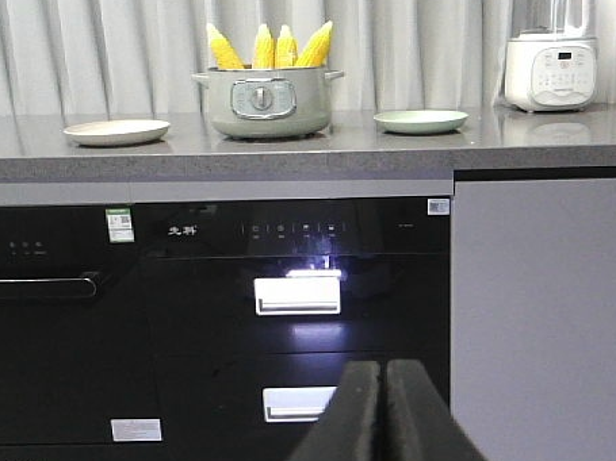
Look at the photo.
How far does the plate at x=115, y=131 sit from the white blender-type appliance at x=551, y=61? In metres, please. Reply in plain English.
The estimated distance from the plate at x=115, y=131 to the white blender-type appliance at x=551, y=61 is 0.96 meters.
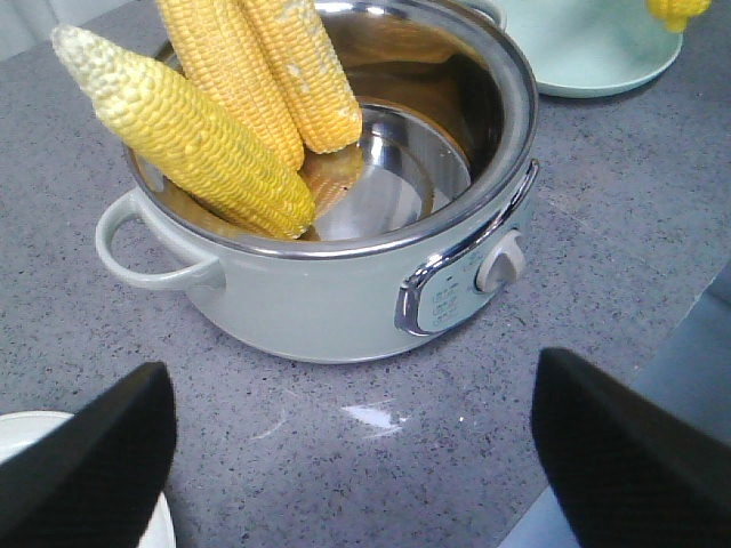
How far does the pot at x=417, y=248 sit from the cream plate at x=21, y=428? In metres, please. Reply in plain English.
The estimated distance from the pot at x=417, y=248 to the cream plate at x=21, y=428 is 0.25 meters.
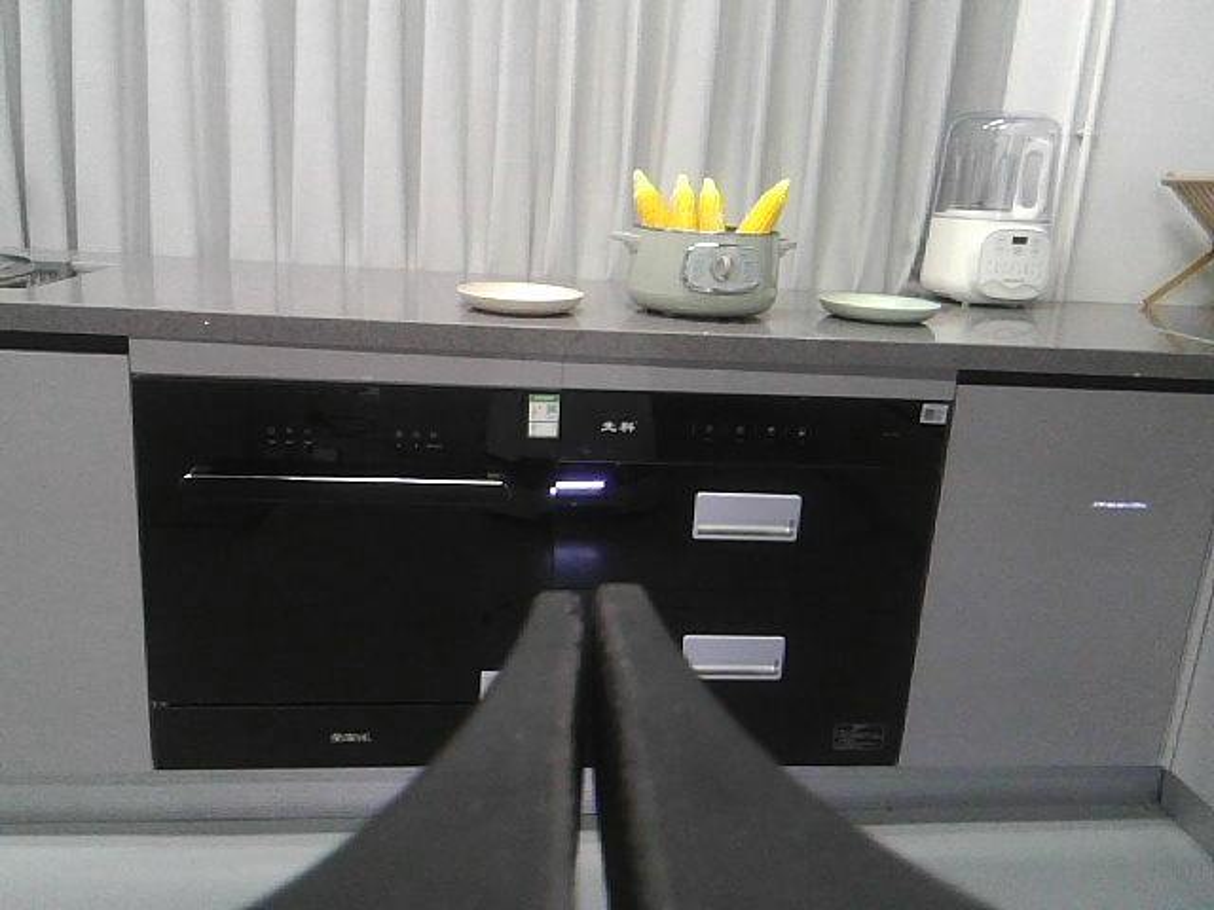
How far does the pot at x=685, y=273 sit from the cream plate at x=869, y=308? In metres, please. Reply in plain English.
The estimated distance from the pot at x=685, y=273 to the cream plate at x=869, y=308 is 0.32 meters.
